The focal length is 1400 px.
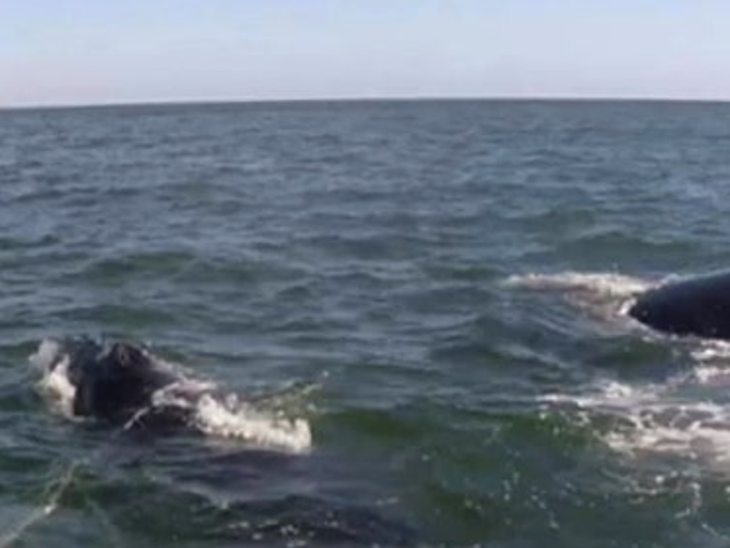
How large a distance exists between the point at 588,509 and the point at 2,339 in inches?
399

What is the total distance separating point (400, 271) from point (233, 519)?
48.7 feet

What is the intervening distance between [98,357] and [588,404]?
5.27 metres

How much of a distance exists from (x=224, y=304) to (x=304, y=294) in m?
1.56

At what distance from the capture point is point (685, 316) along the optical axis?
18.7 metres

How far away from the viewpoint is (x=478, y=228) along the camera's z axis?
3237 centimetres

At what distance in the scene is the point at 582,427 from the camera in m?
14.0

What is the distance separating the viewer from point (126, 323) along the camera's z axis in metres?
20.0

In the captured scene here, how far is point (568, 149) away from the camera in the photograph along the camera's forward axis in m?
68.1

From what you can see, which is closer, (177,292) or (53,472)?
(53,472)

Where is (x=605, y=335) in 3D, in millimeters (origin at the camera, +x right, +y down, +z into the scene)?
(3218, 825, 18555)

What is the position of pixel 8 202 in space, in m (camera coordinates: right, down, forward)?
(-10.21, -2.03, 40.51)

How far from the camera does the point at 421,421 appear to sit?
14.5m

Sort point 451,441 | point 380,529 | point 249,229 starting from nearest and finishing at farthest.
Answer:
1. point 380,529
2. point 451,441
3. point 249,229

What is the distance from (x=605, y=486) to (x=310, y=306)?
1003 centimetres

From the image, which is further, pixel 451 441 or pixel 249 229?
pixel 249 229

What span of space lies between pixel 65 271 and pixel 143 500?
47.6ft

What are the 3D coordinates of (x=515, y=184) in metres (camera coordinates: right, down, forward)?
(4.86, -2.86, 45.01)

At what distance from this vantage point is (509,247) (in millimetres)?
28894

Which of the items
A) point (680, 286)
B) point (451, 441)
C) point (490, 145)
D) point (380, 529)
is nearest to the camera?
point (380, 529)

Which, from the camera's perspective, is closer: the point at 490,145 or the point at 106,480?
the point at 106,480

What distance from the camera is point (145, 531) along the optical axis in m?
10.8

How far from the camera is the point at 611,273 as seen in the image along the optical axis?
994 inches
